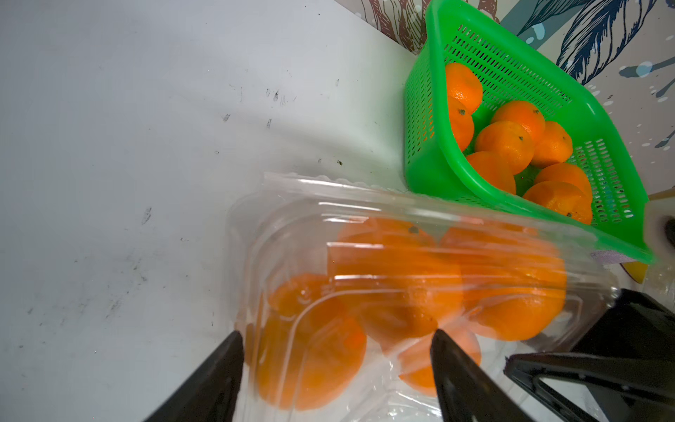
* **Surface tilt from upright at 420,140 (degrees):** 13°
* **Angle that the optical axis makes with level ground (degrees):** 59°
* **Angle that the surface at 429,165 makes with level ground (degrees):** 78°
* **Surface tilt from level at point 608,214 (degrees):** 77°
